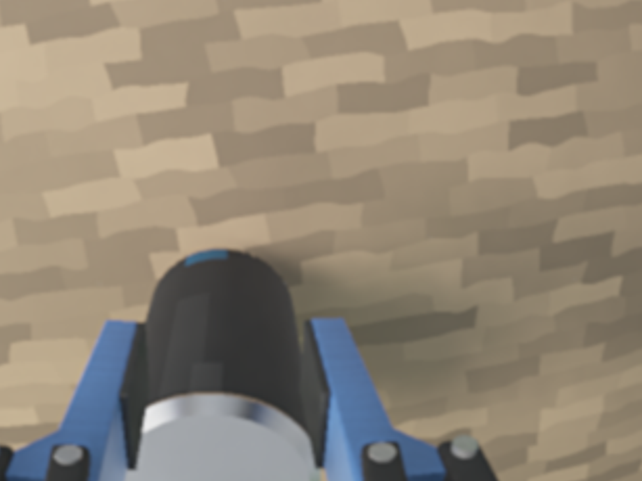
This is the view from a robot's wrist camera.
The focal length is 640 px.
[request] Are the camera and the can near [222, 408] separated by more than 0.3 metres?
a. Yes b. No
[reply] b. No
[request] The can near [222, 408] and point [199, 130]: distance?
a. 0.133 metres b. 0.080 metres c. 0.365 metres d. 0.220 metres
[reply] a. 0.133 metres
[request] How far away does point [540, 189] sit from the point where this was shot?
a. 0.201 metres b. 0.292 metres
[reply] b. 0.292 metres
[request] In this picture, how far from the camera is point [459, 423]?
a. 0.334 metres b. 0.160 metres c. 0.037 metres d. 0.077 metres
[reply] a. 0.334 metres
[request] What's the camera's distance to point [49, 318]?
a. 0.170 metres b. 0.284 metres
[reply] b. 0.284 metres
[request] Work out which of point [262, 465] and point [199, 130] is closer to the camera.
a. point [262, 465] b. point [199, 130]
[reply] a. point [262, 465]
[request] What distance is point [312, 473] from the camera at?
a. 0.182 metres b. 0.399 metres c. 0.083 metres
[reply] a. 0.182 metres
